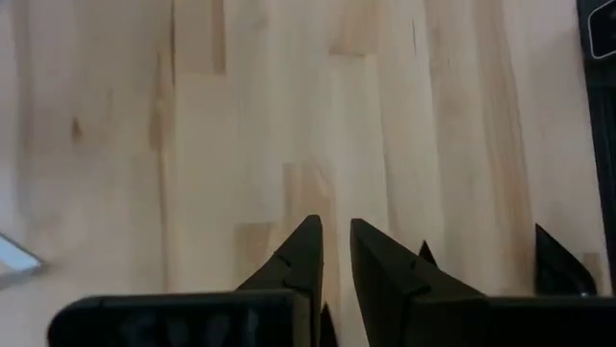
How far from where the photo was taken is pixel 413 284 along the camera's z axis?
63 millimetres

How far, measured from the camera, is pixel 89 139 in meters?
0.27

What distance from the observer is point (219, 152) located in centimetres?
27.4

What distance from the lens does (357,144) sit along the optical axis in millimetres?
283

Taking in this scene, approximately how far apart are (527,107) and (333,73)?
0.621 ft

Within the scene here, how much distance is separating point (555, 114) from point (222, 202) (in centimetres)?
32.3

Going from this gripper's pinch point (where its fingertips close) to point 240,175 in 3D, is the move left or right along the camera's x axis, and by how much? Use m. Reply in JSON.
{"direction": "left", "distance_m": 0.072}

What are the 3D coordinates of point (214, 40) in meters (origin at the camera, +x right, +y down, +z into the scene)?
(-0.088, -0.125, 0.285)

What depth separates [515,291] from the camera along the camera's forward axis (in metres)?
0.28

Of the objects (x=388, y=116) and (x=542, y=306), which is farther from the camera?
(x=388, y=116)

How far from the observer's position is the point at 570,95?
29.8 centimetres

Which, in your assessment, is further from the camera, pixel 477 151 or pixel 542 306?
pixel 477 151

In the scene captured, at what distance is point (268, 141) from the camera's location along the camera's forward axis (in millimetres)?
278

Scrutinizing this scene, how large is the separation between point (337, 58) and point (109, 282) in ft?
0.91

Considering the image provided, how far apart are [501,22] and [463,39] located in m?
0.04

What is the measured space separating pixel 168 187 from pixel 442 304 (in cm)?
26.2

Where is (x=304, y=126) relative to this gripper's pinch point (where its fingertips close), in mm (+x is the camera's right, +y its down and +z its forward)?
(-15, -64, 172)

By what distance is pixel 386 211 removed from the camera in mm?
277

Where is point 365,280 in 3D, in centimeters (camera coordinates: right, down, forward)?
(1.5, 2.8, 8.4)

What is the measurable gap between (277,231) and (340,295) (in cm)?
7.6

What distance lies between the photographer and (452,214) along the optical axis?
0.920ft

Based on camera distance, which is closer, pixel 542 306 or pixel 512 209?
pixel 542 306

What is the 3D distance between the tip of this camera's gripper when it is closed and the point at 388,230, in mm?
178

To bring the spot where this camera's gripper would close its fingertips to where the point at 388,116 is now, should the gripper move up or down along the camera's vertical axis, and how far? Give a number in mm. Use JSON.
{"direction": "up", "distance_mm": 75}

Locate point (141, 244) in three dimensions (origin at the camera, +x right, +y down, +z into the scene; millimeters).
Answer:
(-143, 57, 262)
